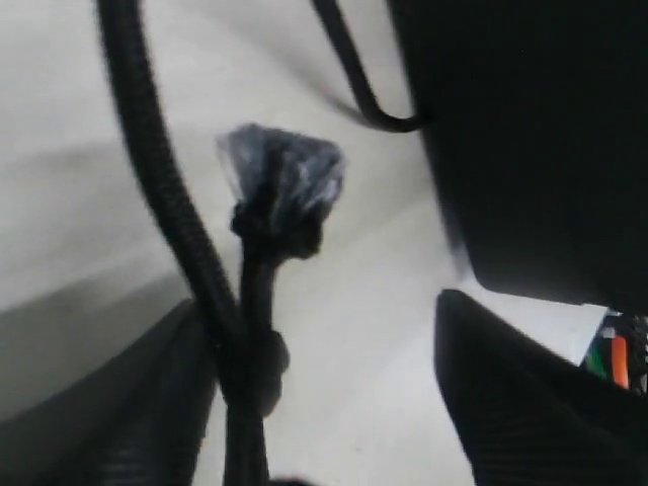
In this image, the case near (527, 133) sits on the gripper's right.
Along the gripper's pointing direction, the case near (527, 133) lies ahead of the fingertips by 12.7 cm.
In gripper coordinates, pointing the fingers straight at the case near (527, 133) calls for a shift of 9.1 cm to the right and 2.9 cm up.
